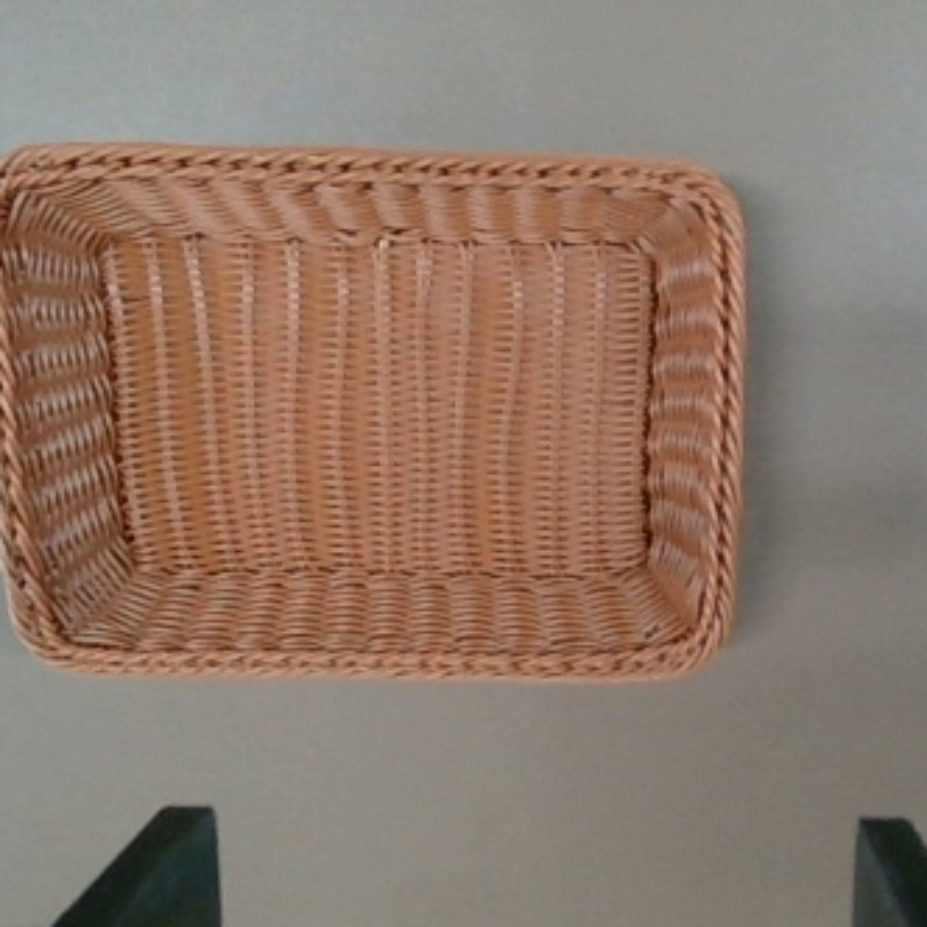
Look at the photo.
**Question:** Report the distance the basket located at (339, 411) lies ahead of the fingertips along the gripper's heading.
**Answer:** About 39.8 centimetres, forward only.

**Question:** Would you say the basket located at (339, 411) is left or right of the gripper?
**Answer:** I'm going with left.

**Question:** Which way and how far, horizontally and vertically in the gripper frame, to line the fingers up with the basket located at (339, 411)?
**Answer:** It's 12.8 centimetres left and 5.6 centimetres up in the gripper's frame.

